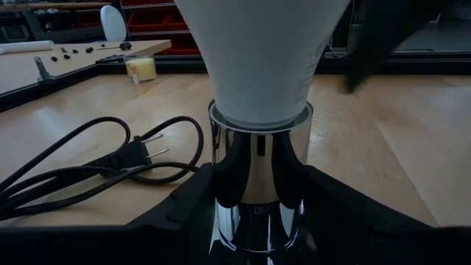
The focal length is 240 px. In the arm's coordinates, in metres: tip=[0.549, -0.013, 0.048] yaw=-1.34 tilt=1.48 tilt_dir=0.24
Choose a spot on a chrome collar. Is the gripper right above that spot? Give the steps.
Chrome collar: at (257, 159)
Spot straight below the gripper: (258, 246)
Error right in the image ≈ -0.003 m
Error up in the image ≈ -0.020 m (measured parallel to the ground, though from here the point appears above the landing spot)
Image right, in the arm's axes = (cos(yaw), sin(yaw)) = (cos(-1.34), sin(-1.34)) = (0.229, -0.973)
Image up, in the arm's axes = (-sin(yaw), cos(yaw)) = (0.973, 0.229)
Move = error right × image right + error up × image up = -0.003 × (0.229, -0.973) + (-0.020) × (0.973, 0.229) = (-0.020, -0.002) m
New position = tip + move = (0.549, -0.013) + (-0.020, -0.002) = (0.529, -0.015) m
Length of the move = √((-0.020)² + (-0.002)²) = 0.02010 m
Lined up (within 0.02 m)? 0.02010 ≥ 0.02, so no
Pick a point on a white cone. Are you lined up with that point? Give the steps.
White cone: at (262, 51)
Spot straight below the gripper: (258, 246)
Error right in the image ≈ -0.002 m
Error up in the image ≈ -0.024 m (measured parallel to the ground, though from here the point appears above the landing spot)
Image right, in the arm's axes = (cos(yaw), sin(yaw)) = (cos(-1.34), sin(-1.34)) = (0.229, -0.973)
Image up, in the arm's axes = (-sin(yaw), cos(yaw)) = (0.973, 0.229)
Move = error right × image right + error up × image up = -0.002 × (0.229, -0.973) + (-0.024) × (0.973, 0.229) = (-0.024, -0.004) m
New position = tip + move = (0.549, -0.013) + (-0.024, -0.004) = (0.525, -0.017) m
Length of the move = √((-0.024)² + (-0.004)²) = 0.024 m
Lined up (within 0.02 m)? 0.024 ≥ 0.02, so no
